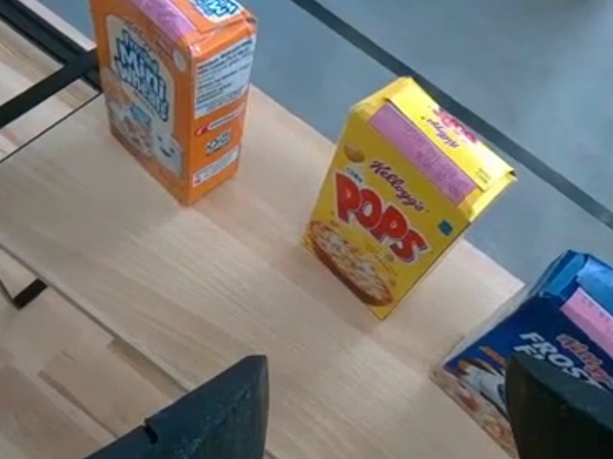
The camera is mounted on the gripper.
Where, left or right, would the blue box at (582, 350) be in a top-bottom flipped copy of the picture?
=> right
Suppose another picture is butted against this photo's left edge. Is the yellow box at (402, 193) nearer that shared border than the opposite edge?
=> no
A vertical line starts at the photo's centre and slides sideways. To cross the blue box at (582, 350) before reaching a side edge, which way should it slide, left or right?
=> right
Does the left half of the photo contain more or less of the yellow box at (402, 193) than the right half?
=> less
